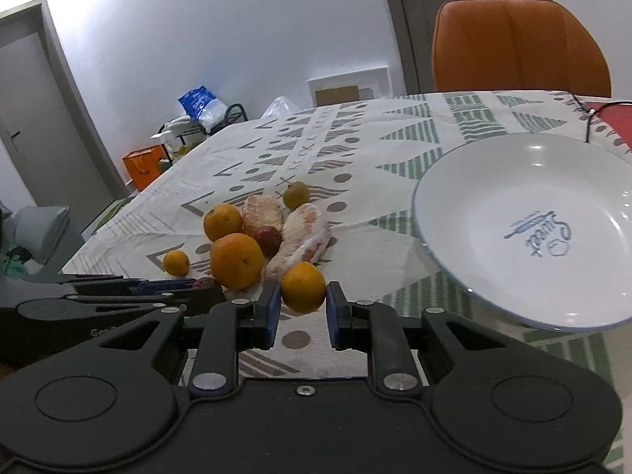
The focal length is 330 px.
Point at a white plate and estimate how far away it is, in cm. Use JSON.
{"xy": [536, 222], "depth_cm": 20.4}
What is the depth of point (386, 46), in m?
1.518
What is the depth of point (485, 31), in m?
0.591
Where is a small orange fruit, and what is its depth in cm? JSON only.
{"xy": [222, 220], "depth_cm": 29.5}
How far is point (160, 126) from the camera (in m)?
2.288
